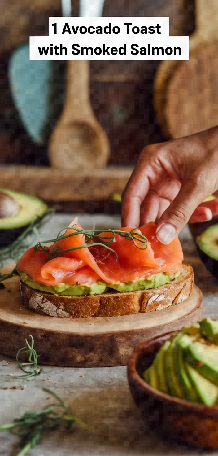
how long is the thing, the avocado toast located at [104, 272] 141 millimeters
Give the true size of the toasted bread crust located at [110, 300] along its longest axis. 134 millimeters
